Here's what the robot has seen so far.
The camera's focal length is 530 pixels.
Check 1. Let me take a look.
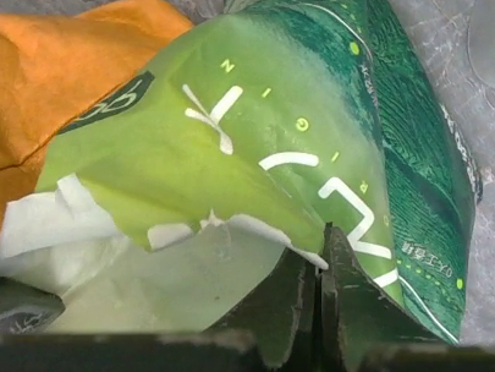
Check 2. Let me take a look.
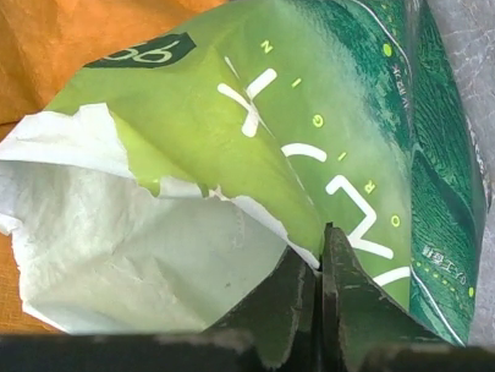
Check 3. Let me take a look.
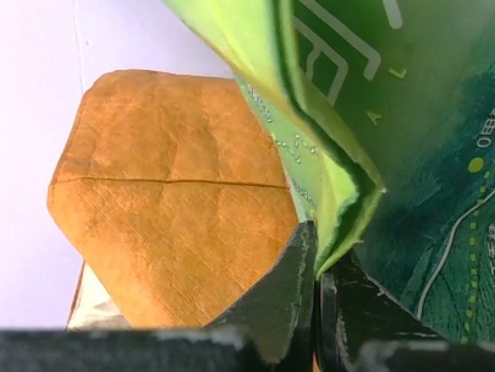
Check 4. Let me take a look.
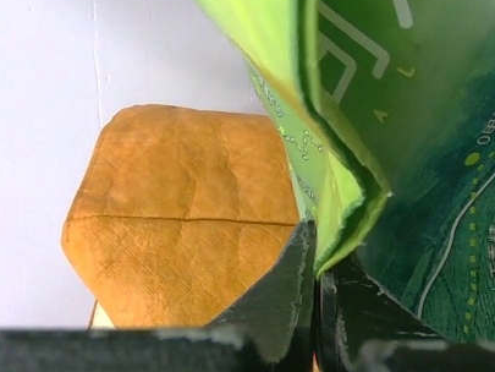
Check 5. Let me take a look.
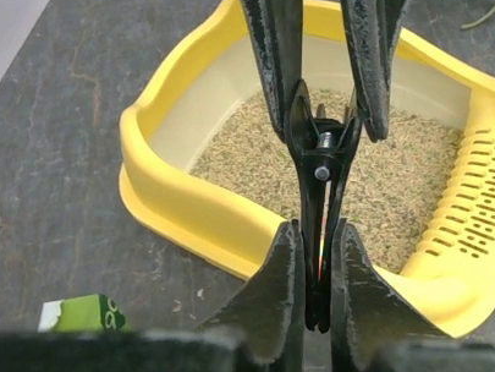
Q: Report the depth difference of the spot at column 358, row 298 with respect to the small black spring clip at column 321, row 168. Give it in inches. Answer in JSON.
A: {"result_in": -2.1}
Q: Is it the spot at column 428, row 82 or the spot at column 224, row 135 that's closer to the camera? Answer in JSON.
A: {"result": "spot at column 428, row 82"}
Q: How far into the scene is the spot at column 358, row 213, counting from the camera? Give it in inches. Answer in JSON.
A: {"result_in": 20.1}
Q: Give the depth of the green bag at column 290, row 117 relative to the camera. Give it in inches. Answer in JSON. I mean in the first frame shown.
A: {"result_in": 5.7}
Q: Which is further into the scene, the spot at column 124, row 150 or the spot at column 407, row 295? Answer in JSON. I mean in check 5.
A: {"result": "spot at column 124, row 150"}
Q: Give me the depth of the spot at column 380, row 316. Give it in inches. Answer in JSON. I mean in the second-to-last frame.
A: {"result_in": 3.3}
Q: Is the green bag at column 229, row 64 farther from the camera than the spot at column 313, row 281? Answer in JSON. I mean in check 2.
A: {"result": true}
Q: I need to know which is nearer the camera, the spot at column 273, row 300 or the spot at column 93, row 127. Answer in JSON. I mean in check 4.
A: {"result": "spot at column 273, row 300"}
